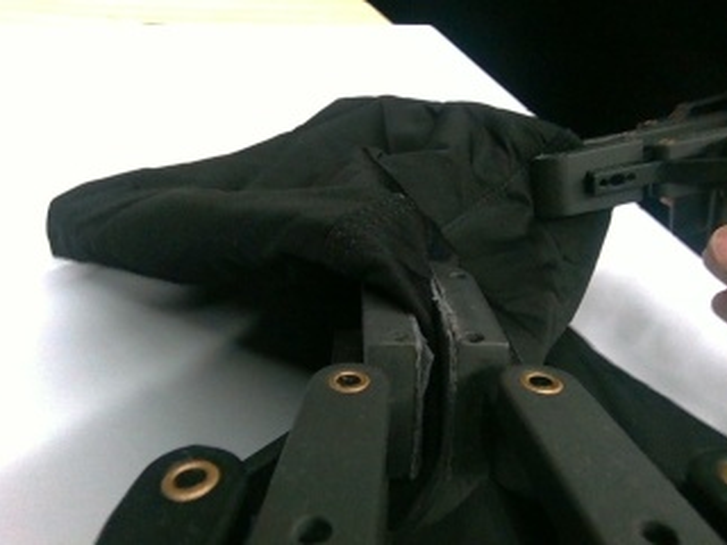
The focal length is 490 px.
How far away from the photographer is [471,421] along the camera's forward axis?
84 millimetres

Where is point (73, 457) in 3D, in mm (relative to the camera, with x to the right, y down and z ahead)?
(-81, 52, 138)

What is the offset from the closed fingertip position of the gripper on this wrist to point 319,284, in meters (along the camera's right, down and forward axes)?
(-0.022, -0.004, 0.010)

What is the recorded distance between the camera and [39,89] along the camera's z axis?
0.219 meters

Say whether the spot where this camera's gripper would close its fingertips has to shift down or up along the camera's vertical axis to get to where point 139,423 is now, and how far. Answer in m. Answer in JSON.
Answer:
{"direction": "down", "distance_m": 0.038}

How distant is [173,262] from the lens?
0.429ft

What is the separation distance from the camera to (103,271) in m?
0.176

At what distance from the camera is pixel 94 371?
0.505 feet

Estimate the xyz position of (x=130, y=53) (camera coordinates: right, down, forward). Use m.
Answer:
(-0.123, -0.116, 0.261)

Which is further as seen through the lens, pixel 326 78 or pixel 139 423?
pixel 326 78

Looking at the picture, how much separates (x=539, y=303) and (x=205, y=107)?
0.627 feet

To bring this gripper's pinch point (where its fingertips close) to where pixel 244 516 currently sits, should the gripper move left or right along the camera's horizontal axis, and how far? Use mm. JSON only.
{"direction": "left", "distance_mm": 25}

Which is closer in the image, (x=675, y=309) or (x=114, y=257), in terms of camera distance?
(x=114, y=257)

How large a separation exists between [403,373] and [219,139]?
0.197m

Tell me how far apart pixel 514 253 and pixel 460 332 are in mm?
108

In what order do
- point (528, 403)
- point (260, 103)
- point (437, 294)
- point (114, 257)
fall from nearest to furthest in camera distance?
point (528, 403), point (437, 294), point (114, 257), point (260, 103)

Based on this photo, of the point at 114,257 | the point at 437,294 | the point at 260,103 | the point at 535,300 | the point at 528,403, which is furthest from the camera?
the point at 260,103

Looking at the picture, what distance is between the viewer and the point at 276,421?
166mm

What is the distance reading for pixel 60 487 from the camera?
0.132m

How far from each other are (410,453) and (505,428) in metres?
0.021

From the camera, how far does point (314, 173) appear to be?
18.4cm

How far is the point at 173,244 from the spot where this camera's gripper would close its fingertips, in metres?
0.062

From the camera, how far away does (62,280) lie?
16.8cm

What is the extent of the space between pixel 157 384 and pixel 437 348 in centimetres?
10.7

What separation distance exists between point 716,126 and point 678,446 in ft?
0.464

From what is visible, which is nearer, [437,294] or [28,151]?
[437,294]

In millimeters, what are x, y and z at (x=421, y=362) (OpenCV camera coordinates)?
(10, 16, 85)
